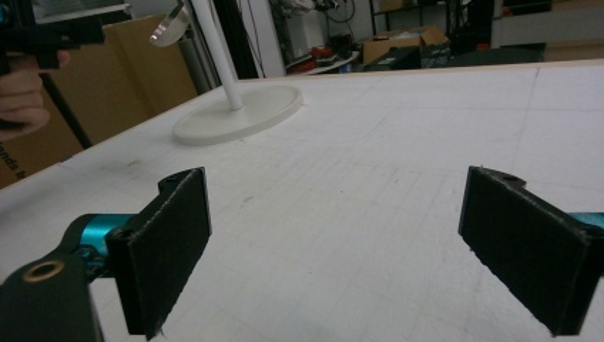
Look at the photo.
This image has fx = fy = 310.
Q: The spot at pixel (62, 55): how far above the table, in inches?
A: 5.8 inches
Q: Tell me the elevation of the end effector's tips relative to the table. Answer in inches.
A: 3.1 inches
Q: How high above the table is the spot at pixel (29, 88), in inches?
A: 5.0 inches
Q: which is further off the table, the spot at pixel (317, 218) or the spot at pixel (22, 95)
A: The spot at pixel (22, 95)
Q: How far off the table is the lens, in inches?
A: 5.6 inches
